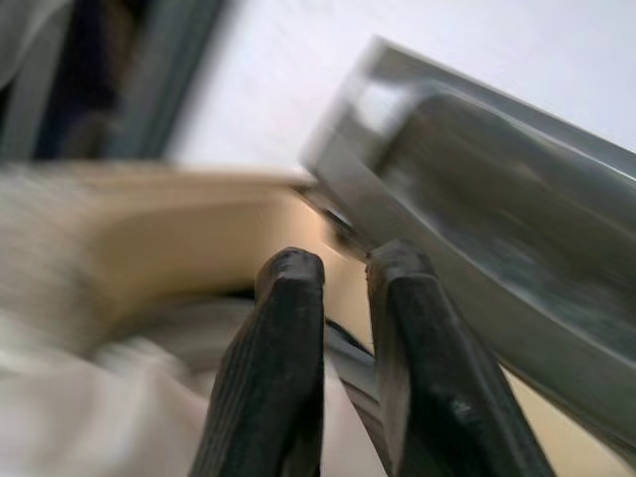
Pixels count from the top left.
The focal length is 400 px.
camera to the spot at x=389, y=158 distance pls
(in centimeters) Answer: 33.4
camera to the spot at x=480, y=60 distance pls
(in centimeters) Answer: 44.9
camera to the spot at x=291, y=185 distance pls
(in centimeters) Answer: 36.8
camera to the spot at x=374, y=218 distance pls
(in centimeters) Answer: 33.5
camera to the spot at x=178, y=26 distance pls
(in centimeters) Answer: 59.2
